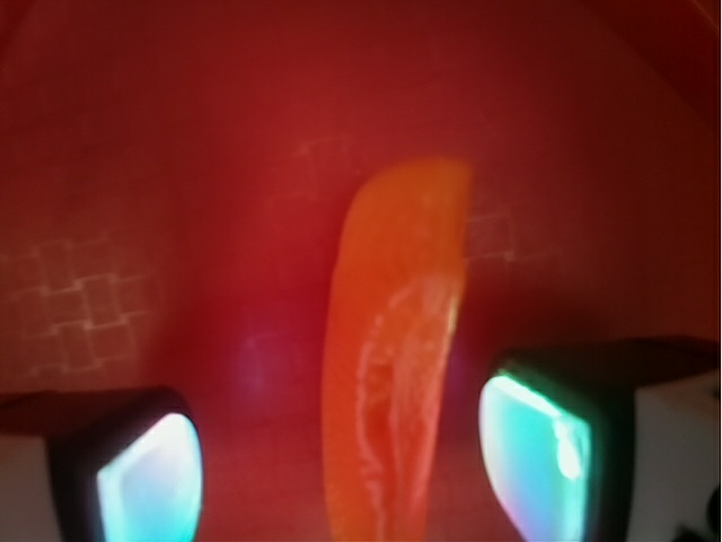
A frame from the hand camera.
Q1. Estimate how far from the lens the spot at 579,55 is. In cm, please. Reply in plain English.
A1. Its depth is about 7.0cm.

Q2. Can you measure the spot at 271,376 to the red tray at pixel 146,169? In cm, please. Reply in plain English.
A2. Looks like 5.0cm.

Q3. In this picture, how far from the camera is the red tray at pixel 146,169? In cm, please. Reply in plain English.
A3. Looks like 7.5cm.

Q4. Give me the range from the camera to the spot at 622,58. In cm, please. Reply in plain English.
A4. About 7.0cm.

Q5. Now find how far the spot at 665,325 is from the spot at 622,58. In cm, please. Reply in plain English.
A5. roughly 5.7cm

Q6. Let me know the depth of the spot at 410,138. In cm, please. Reply in plain English.
A6. Depth: 7.3cm.

